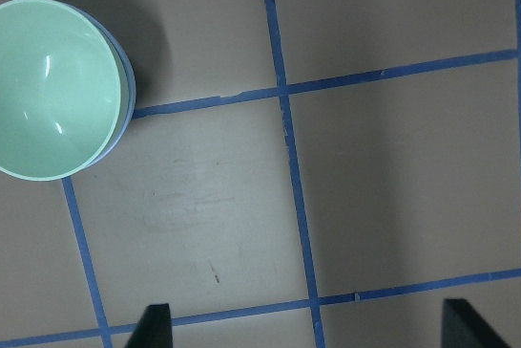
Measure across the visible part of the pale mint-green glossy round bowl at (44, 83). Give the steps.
True size: about 15.1 cm
Edges: (47, 0), (47, 179)
Apparent size = 179 - 0 = 179 px
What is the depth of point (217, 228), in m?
0.481
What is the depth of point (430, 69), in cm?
44.5
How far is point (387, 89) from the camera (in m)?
0.449
